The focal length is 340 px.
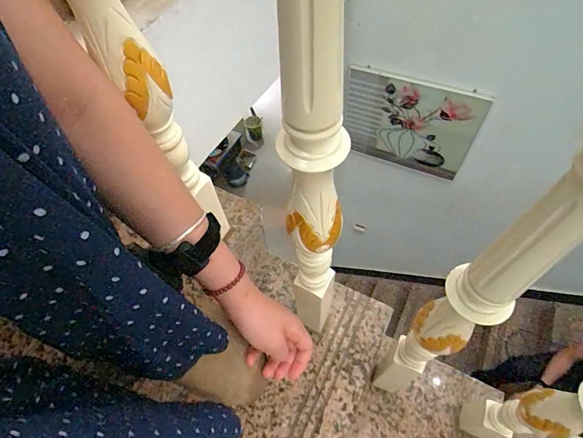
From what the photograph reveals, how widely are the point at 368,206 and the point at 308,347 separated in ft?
6.181

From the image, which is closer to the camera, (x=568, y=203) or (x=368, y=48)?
(x=568, y=203)

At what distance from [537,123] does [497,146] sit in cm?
16.6

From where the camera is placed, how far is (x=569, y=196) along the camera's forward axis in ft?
0.582

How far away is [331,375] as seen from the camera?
565 mm

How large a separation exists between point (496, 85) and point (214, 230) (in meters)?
1.318

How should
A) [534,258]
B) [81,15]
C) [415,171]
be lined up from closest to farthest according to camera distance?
[534,258], [81,15], [415,171]

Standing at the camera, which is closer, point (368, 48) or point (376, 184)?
point (368, 48)

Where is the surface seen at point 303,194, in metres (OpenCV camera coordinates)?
(0.010, -0.020, 0.283)

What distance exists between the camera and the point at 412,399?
2.258 ft

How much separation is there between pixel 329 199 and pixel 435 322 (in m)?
0.186

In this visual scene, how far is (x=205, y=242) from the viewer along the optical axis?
0.354 meters

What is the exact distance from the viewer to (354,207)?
2321mm

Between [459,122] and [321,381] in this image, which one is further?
[459,122]

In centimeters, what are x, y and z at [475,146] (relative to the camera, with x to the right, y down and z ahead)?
(79.9, -31.5, 149.7)

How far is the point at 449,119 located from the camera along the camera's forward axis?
1.469m

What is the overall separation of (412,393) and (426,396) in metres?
0.028

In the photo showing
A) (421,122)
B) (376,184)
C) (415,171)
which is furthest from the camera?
(376,184)

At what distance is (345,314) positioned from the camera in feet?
2.035

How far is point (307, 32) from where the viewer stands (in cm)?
17.0

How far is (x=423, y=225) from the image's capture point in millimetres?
2137

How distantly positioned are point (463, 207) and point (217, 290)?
1.797 meters

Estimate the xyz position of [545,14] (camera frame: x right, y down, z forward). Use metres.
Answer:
(0.739, -0.593, 1.003)
